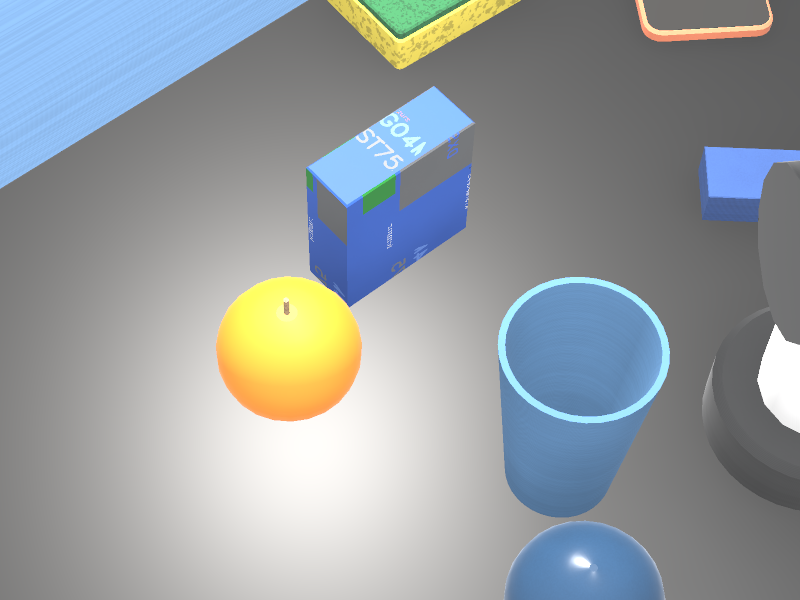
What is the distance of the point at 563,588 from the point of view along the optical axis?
2.225 feet

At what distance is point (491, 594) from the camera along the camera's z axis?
0.745 m

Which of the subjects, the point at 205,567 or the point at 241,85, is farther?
the point at 241,85

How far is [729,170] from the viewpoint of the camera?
0.851m

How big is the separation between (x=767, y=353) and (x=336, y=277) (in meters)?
0.205

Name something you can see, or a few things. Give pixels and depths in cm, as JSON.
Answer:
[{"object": "box", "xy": [389, 195], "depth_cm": 77.5}]

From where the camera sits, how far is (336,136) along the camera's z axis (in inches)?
34.78

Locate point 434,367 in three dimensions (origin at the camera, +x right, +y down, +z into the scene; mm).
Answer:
(16, 32, 808)

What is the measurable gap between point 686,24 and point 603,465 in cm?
30.6

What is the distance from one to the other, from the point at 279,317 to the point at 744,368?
211 millimetres

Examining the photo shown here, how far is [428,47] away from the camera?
2.982 ft

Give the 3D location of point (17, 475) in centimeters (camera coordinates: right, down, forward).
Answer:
(-17.3, 7.9, 77.2)

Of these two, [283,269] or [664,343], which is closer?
[664,343]

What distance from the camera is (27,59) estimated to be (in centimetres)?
113.7

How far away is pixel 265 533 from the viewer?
2.488ft

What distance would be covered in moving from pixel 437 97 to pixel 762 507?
239 millimetres

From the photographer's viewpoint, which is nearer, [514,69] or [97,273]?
[97,273]

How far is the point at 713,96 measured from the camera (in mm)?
904
